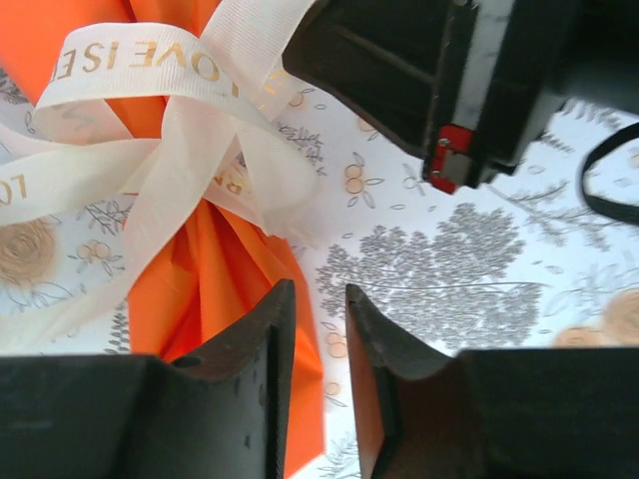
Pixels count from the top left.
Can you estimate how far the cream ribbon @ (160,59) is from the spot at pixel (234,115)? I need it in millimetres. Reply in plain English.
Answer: Roughly 26 mm.
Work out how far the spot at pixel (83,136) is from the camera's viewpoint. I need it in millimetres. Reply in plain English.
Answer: About 152 mm.
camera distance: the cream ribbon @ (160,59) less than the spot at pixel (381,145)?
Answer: Yep
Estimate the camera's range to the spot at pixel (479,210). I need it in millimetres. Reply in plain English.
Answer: It's 224 mm away.
